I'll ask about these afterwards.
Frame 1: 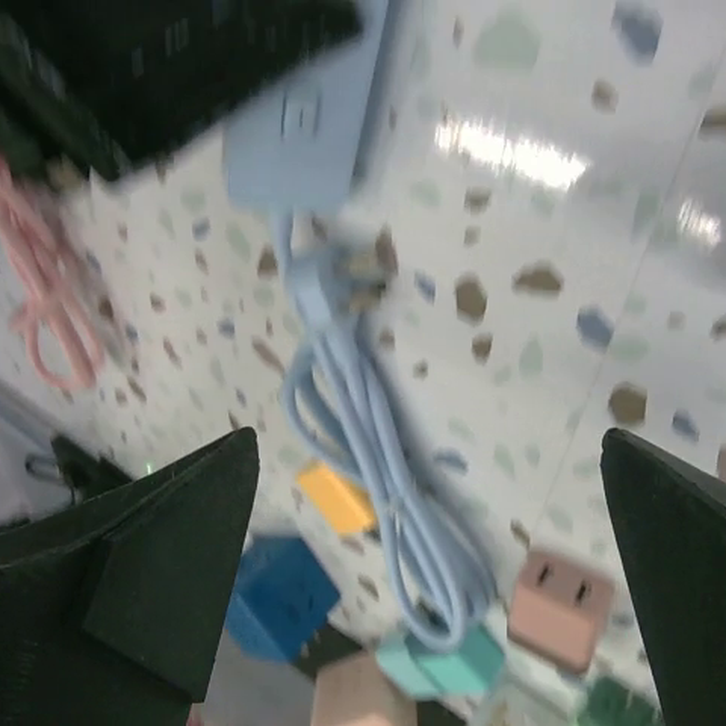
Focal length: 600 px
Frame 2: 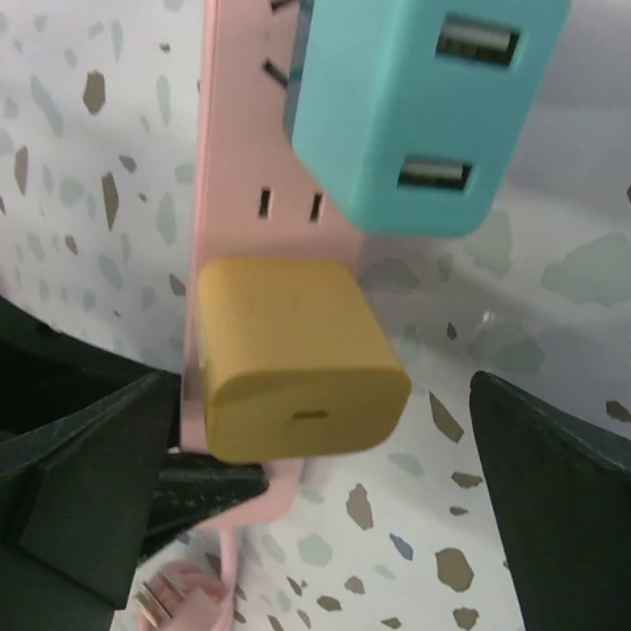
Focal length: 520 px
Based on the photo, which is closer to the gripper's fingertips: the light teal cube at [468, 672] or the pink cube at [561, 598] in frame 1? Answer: the pink cube
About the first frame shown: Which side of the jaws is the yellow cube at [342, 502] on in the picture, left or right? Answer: left
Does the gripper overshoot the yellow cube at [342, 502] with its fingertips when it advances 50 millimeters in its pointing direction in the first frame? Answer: no
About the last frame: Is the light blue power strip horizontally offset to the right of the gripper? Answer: yes
